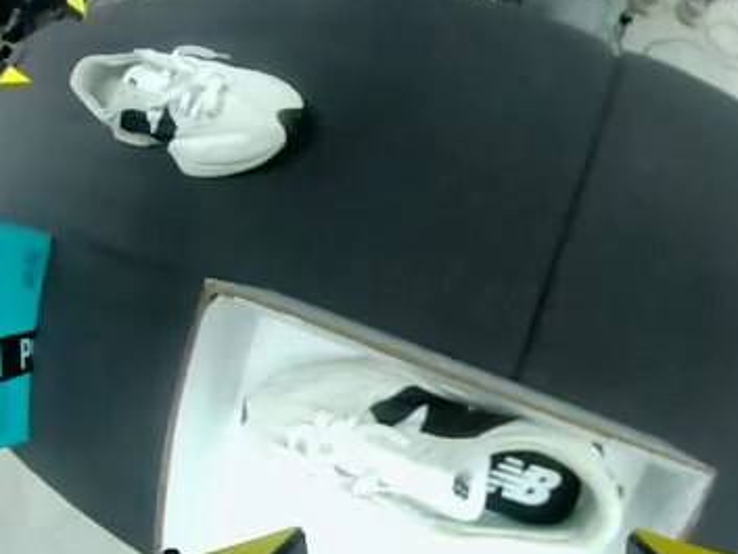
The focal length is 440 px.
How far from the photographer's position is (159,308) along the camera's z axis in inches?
16.84

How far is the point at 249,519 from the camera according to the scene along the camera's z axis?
375mm

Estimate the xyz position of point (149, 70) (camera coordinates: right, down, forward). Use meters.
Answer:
(-0.232, -0.219, 0.377)

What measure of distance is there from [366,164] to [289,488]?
0.300 m

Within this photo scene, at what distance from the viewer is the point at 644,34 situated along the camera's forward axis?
3.583 feet

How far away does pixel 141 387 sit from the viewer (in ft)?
1.392

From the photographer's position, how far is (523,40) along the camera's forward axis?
38.0 centimetres

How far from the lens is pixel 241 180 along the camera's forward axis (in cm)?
42.2

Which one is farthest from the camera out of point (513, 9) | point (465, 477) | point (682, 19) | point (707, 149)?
point (682, 19)

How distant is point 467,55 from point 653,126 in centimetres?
18.9

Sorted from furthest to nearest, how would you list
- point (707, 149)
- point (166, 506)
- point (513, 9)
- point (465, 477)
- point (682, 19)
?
point (682, 19) > point (513, 9) > point (707, 149) > point (166, 506) > point (465, 477)

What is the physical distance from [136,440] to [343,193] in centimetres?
33.9

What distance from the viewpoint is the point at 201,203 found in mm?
430

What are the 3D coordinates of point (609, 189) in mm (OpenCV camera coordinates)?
(202, -86, 341)

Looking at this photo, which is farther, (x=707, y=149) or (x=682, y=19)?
(x=682, y=19)

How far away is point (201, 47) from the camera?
0.471 meters

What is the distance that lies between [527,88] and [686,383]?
30.7 centimetres

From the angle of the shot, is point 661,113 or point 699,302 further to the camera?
point 661,113

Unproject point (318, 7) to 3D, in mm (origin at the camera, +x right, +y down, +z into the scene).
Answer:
(-75, -311, 439)

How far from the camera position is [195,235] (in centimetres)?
42.7

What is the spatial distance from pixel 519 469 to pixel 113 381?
43.4 centimetres

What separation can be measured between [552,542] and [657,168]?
0.333 metres

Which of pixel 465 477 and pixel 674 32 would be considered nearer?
pixel 465 477
